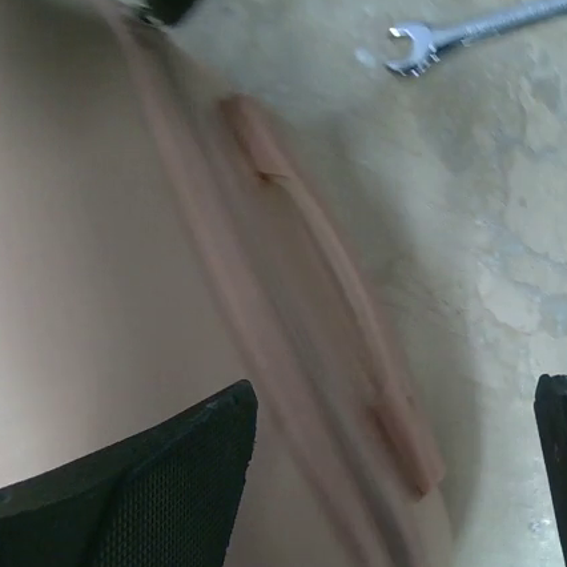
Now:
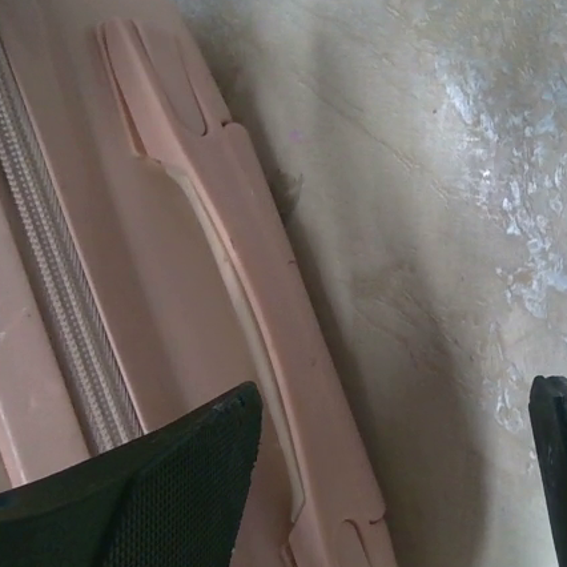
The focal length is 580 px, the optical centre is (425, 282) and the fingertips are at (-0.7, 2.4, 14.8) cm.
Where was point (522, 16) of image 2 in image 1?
[471, 96]
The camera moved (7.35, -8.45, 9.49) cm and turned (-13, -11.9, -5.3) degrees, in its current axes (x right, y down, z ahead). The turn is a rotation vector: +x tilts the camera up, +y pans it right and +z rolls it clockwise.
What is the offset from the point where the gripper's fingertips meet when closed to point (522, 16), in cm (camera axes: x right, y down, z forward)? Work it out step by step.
Match in image 1: (471, 96)
Lens distortion: small
Corrected for the turn = (471, 96) rotated by (13, 11.9, 5.3) degrees = (636, -64)
Shift in x = 636 − 522 = 114 px
Pixels from centre = 636 − 425 = 211 px
Depth = (focal length × move right − pixels from centre × move ahead) ÷ shift = (580 × 7.35 − 211 × 9.49) ÷ 114 = (4263 − 2002.39) ÷ 114 = 2260.61 ÷ 114 = 19.8 cm
Right of the camera = (x − centre x) × depth ÷ focal length = (522 − 425) × 19.8 ÷ 580 = 3.3 cm
Down from the camera = (y − centre y) × depth ÷ focal length = (16 − 282) × 19.8 ÷ 580 = -9.1 cm
From the fingertips = (right, down, depth) − fingertips = (3.3, -9.1, 19.8) − (-0.7, 2.4, 14.8) = (4.0, -11.5, 5.0) cm
Would closing now pinch that exact spot? no
